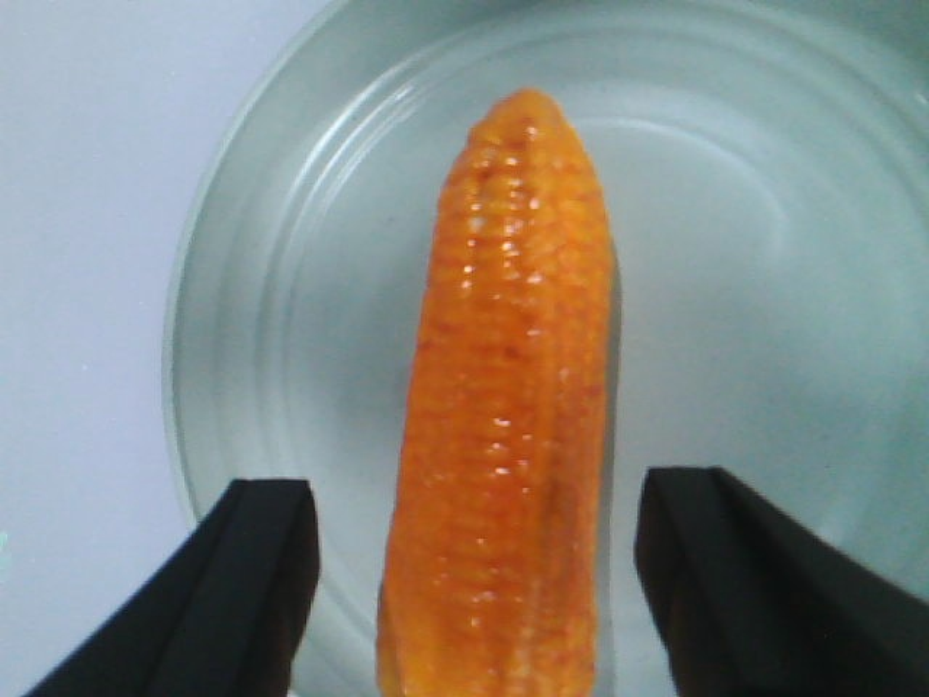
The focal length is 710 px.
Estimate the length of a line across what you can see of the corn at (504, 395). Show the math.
Physical span ≈ 3.9 cm
Endpoints: (410, 391), (604, 400)
Apparent span = sqrt((604 - 410)^2 + (400 - 391)^2) = 194 px
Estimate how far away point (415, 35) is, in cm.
17.1
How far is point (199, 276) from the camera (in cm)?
18.0
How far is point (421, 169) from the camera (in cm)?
18.0
